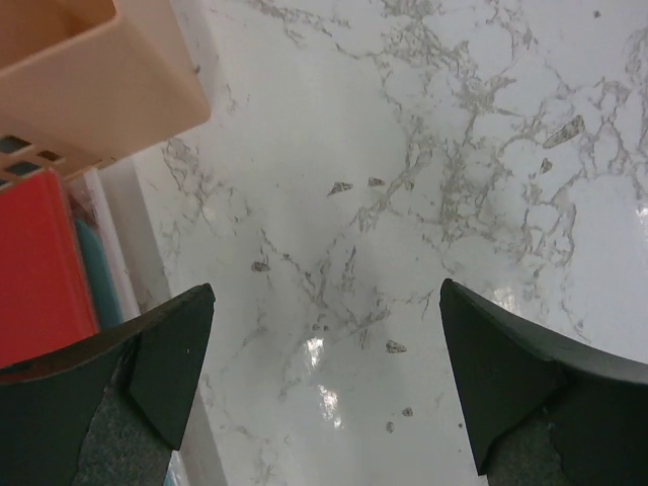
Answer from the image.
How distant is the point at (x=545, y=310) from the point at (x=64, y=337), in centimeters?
23.5
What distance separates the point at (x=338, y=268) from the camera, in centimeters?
21.8
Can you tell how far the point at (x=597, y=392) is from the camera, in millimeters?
63
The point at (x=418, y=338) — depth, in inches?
8.3
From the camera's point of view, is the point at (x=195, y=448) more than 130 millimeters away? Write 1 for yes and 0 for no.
1
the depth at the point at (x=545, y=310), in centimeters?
20.5
